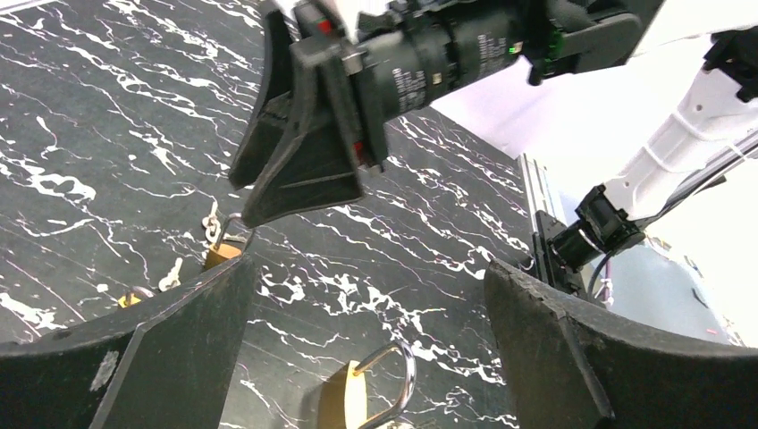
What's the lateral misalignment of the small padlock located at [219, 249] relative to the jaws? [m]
Left: 0.120 metres.
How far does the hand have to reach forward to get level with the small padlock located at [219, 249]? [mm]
96 millimetres.
